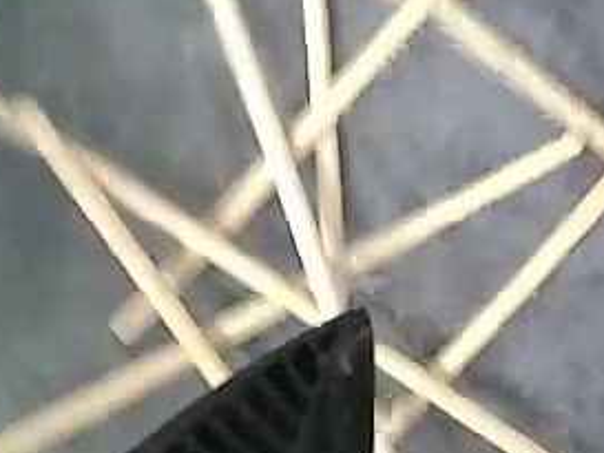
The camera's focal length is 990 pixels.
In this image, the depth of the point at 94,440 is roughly 10.1 inches.
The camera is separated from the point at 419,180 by 9.2 inches.
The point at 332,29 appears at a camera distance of 9.0 inches.
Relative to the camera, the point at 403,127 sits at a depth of 9.1 inches.
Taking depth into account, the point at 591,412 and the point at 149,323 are 4.3 inches apart.
